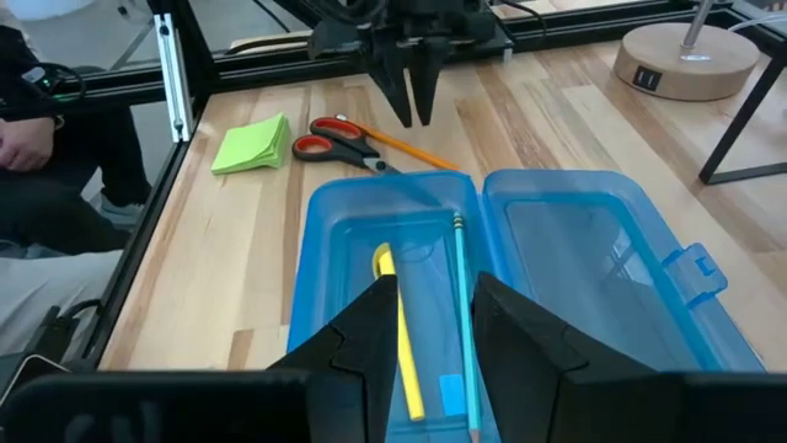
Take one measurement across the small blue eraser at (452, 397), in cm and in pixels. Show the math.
Physical size ≈ 2.4 cm
Endpoints: (450, 375), (454, 415)
Size in the image = sqrt((454 - 450)^2 + (415 - 375)^2) = 40 px
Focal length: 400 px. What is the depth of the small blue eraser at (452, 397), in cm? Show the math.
Distance = focal length * physical size / size in the image = 400 * 2.4 / 40 = 24.0 cm
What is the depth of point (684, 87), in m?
0.436
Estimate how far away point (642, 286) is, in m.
0.294
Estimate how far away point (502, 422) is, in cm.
8.1
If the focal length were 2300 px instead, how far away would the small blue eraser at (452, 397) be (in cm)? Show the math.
Distance = focal length * physical size / size in the image = 2300 * 2.4 / 40 = 138.0 cm
